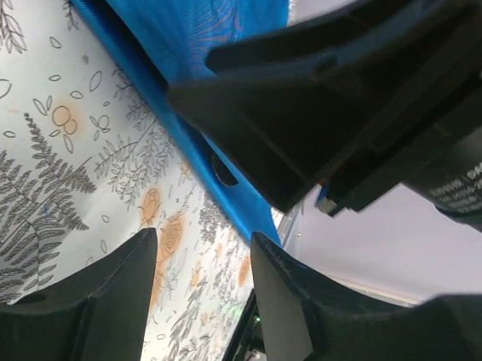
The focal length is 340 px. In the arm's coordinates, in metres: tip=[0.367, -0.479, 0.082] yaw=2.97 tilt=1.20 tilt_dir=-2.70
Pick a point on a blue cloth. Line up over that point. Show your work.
Blue cloth: at (176, 25)
Where the gripper would land: (106, 217)
Gap right in the image: about 0.045 m
Gap up in the image: about 0.095 m
Image right, in the arm's axes = (cos(yaw), sin(yaw)) = (cos(2.97), sin(2.97)) = (-0.985, 0.171)
Image up, in the arm's axes = (-sin(yaw), cos(yaw)) = (-0.171, -0.985)
Move = gap right * image right + gap up * image up = 0.045 * (-0.985, 0.171) + 0.095 * (-0.171, -0.985) = (-0.061, -0.086) m
Target = tip + move = (0.367, -0.479) + (-0.061, -0.086) = (0.306, -0.565) m
Length of the move = sqrt((-0.061)^2 + (-0.086)^2) = 0.105 m
Lined up already (within 0.02 m)? 0.105 >= 0.02, so no
